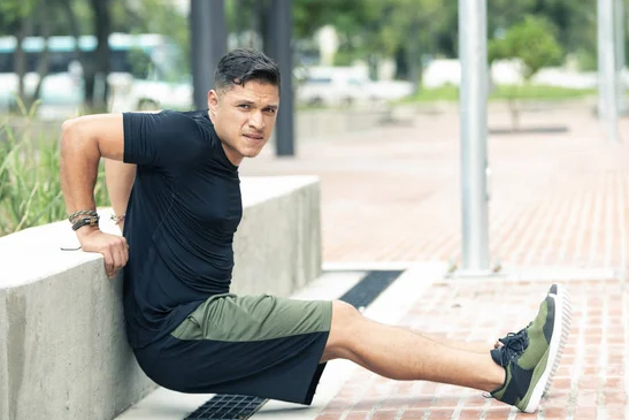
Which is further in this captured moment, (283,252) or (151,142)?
(283,252)

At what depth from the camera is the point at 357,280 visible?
9.33 m

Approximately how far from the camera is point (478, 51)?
920 centimetres

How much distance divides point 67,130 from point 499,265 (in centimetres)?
500

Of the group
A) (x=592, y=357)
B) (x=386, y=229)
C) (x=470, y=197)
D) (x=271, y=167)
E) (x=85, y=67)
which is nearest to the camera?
(x=592, y=357)

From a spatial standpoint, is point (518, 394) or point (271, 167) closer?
point (518, 394)

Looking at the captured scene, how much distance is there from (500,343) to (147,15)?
2162 inches

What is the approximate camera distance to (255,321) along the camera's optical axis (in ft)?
16.9

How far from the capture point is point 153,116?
203 inches

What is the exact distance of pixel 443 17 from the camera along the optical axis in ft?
215

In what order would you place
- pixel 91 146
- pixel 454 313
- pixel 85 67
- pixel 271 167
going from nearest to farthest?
1. pixel 91 146
2. pixel 454 313
3. pixel 271 167
4. pixel 85 67

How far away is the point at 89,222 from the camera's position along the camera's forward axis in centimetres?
531

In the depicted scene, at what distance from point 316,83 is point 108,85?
32.9 m

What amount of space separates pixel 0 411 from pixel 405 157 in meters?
20.2

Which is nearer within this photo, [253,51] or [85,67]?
[253,51]

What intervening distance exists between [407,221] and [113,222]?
7210mm

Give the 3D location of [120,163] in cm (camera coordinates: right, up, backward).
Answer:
(-75, 18, -544)

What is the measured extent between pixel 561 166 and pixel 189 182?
15956 millimetres

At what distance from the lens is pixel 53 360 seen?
4.83 meters

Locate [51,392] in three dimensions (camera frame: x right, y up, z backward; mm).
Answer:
(-904, -627, -4825)

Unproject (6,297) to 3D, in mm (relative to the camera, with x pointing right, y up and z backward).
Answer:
(-972, -276, -4433)

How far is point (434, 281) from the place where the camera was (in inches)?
359

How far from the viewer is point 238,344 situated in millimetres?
5146
